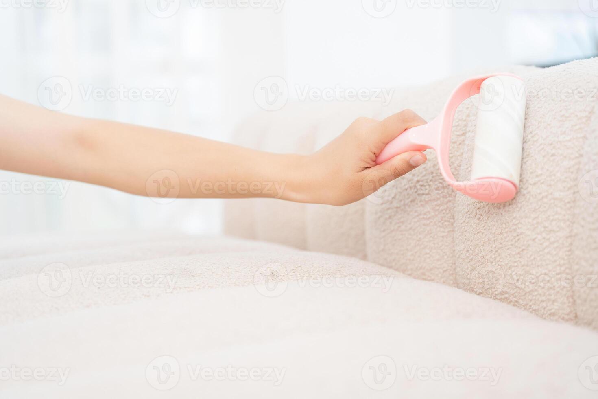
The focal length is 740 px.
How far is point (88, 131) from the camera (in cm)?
101.6
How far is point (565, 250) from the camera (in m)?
0.758
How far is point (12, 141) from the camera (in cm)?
98.5
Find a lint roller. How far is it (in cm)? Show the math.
Pixel: (487, 137)
Endpoints: (377, 163), (524, 104)
Size in the image = sqrt((524 - 377)**2 + (163 - 104)**2) = 158 px
Actual size ~ 17.5 cm
Depth = focal length * actual size / size in the image = 740 * 17.5 / 158 = 82.0 cm
